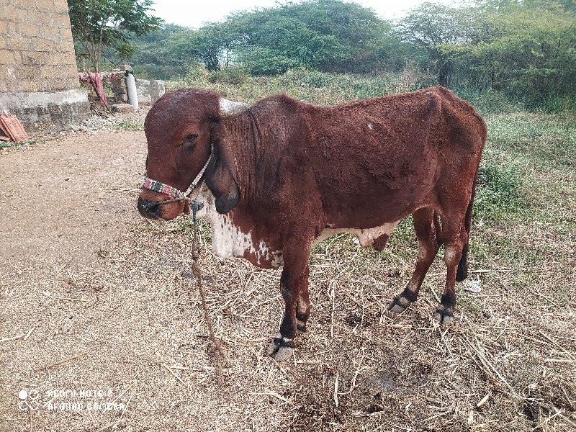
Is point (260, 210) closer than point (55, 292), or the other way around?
point (260, 210)

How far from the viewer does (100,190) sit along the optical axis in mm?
6215

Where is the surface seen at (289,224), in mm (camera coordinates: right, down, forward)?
(12, 57, 2703)

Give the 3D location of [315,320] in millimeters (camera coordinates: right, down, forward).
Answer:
(238, 924, 3480)

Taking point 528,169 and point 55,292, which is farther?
point 528,169

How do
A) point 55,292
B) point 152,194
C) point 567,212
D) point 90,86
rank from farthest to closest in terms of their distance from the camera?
point 90,86
point 567,212
point 55,292
point 152,194

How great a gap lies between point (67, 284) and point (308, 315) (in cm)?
240

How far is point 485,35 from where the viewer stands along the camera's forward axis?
1677cm

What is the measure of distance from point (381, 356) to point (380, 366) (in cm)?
10

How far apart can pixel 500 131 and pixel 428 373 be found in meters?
8.30

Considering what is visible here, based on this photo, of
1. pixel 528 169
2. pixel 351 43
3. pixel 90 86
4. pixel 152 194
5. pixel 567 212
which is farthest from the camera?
pixel 351 43

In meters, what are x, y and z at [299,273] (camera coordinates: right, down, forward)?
(0.08, 0.42, 2.85)

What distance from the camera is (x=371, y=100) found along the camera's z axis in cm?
297

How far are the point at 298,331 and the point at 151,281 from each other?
64.0 inches

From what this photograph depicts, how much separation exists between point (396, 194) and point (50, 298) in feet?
10.5

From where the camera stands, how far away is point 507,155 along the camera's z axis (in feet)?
24.5

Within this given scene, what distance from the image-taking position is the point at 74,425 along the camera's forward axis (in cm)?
246

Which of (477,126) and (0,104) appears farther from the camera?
(0,104)

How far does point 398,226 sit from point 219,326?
109 inches

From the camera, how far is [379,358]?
3051 millimetres

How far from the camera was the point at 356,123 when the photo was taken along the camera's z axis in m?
2.77

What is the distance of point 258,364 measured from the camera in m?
2.99

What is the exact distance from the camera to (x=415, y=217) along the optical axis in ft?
11.6
